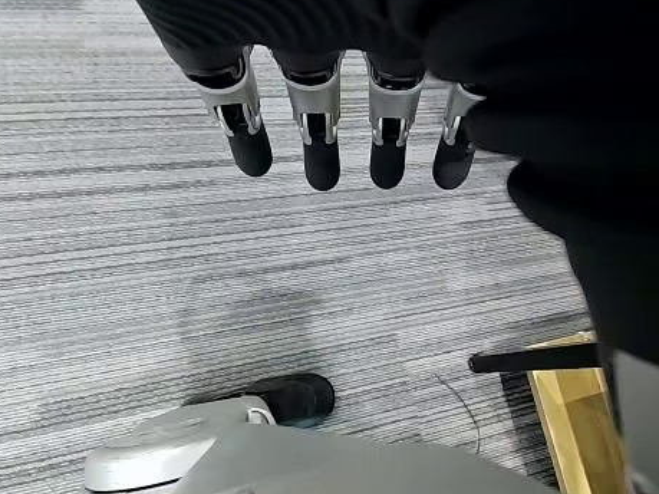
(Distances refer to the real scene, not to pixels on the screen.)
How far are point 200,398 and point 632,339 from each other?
542 millimetres

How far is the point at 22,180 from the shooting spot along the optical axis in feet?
1.85

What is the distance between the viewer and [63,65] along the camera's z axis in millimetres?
611

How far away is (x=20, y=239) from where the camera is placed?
21.48 inches

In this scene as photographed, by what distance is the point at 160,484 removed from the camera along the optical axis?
26.9 cm

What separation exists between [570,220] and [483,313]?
2.074ft

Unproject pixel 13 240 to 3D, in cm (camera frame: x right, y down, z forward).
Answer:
(-36.9, -0.6, 54.4)

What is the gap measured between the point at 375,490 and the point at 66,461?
51.4 cm

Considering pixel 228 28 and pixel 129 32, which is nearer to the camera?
pixel 228 28

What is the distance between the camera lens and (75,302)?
1.769 ft

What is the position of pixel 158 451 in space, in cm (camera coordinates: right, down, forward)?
(-10.5, 12.7, 27.7)

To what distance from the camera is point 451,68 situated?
66 mm

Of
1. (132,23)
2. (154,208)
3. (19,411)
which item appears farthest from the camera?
(132,23)

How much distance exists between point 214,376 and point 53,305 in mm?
202

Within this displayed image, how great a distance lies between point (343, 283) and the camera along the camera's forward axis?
61.7 cm

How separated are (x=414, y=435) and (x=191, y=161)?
0.47 metres

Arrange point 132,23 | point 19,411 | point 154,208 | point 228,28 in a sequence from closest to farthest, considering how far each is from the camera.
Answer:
point 228,28 → point 19,411 → point 154,208 → point 132,23

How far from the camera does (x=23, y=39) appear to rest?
0.61 m

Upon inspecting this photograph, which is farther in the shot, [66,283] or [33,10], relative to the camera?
[33,10]

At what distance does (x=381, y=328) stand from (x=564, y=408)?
0.796ft

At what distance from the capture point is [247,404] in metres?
0.40

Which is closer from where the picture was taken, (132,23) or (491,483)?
(491,483)

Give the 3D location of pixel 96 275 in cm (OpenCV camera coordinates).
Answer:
(-27.9, 3.5, 55.3)
